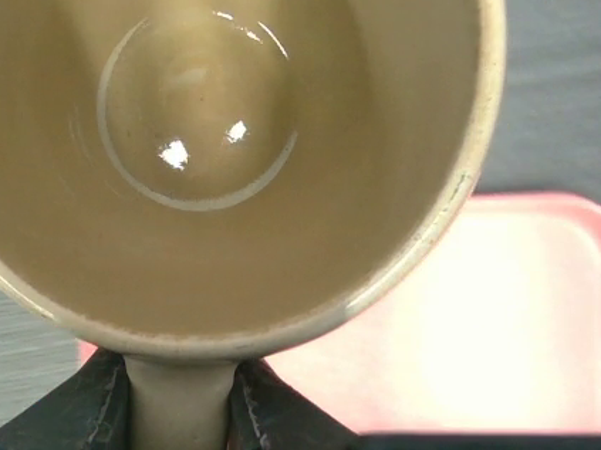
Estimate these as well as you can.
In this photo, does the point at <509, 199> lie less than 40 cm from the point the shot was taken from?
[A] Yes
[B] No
A
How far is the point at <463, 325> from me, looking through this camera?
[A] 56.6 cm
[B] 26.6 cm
B
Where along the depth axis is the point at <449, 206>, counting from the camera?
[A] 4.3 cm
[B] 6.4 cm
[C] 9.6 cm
C
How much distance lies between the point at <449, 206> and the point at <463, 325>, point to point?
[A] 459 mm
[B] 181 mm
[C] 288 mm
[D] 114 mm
B
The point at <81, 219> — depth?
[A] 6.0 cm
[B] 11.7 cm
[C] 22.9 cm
B
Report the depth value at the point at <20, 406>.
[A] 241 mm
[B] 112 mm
A
